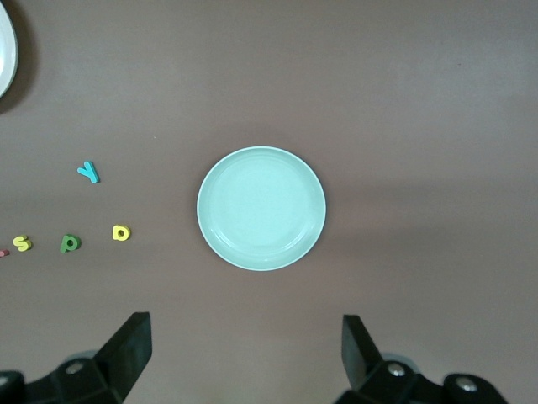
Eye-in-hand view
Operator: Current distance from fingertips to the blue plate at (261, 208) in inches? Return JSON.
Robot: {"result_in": 14.3}
